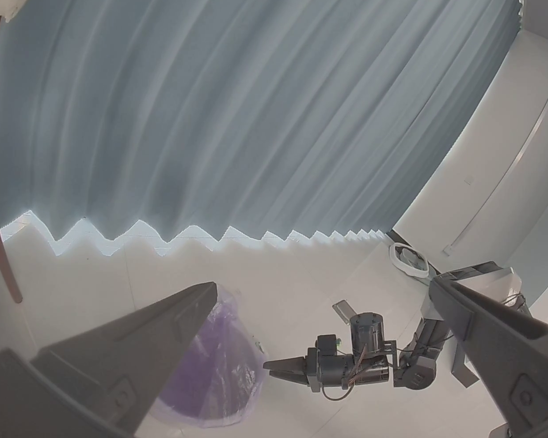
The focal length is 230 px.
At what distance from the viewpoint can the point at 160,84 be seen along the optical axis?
44.5 centimetres

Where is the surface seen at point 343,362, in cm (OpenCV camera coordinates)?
(10.2, 24.0, 34.4)

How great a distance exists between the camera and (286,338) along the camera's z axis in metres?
0.80

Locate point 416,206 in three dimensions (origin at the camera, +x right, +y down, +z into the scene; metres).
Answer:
(1.393, -0.077, 2.003)

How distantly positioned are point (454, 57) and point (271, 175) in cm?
127.9

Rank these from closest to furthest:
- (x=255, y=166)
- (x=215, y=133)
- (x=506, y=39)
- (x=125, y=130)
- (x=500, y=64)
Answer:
(x=125, y=130)
(x=215, y=133)
(x=255, y=166)
(x=506, y=39)
(x=500, y=64)

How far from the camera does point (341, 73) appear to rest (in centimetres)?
69.1

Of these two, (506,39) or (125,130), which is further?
(506,39)

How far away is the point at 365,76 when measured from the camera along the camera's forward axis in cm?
73.3

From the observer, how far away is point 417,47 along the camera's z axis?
0.71m

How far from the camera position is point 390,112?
3.151 feet

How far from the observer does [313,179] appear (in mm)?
1059

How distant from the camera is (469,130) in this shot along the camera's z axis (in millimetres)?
1568

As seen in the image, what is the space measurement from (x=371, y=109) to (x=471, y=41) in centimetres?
98.4

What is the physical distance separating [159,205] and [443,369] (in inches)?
59.86

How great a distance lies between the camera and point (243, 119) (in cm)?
70.4

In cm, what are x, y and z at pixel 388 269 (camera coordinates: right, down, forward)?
(85.7, 41.8, 163.3)

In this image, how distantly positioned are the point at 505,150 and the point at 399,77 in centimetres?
161.6

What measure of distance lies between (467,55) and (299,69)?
4.195 ft

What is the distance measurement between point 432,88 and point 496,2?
949 millimetres

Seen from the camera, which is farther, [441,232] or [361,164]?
[441,232]

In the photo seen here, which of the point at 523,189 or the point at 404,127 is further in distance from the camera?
the point at 523,189

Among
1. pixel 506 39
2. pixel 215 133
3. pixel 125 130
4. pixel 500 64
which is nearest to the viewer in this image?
pixel 125 130
